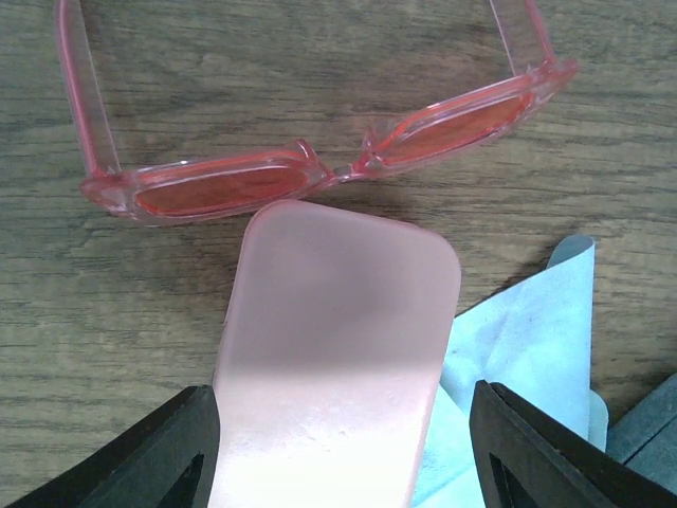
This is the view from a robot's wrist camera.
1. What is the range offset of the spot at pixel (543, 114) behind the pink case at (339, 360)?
I'd say 34 mm.
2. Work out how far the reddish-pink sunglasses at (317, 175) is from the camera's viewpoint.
Its depth is about 127 mm.
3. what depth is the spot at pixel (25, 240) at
143 mm.
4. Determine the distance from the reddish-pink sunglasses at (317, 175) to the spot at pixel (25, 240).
Around 106 mm, point to point.
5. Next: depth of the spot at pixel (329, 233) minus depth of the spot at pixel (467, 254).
Something like -37 mm.
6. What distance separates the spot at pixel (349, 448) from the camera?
129 mm, roughly.
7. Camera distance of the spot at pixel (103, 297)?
Estimated at 147 mm.
